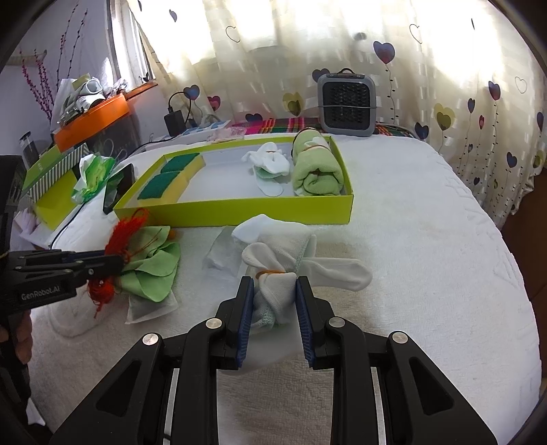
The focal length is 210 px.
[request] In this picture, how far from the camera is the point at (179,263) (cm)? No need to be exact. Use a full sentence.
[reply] The range from the camera to the point at (179,263) is 18 centimetres.
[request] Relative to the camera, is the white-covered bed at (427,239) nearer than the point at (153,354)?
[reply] No.
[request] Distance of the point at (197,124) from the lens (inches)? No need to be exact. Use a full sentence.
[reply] The distance between the lens and the point at (197,124) is 21 inches.
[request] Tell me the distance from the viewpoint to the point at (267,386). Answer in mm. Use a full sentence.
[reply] The point at (267,386) appears at a camera distance of 102 millimetres.
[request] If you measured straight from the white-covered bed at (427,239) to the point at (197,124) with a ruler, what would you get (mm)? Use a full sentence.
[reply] The segment joining the white-covered bed at (427,239) and the point at (197,124) has a length of 609 millimetres.
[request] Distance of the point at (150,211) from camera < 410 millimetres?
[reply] Yes.
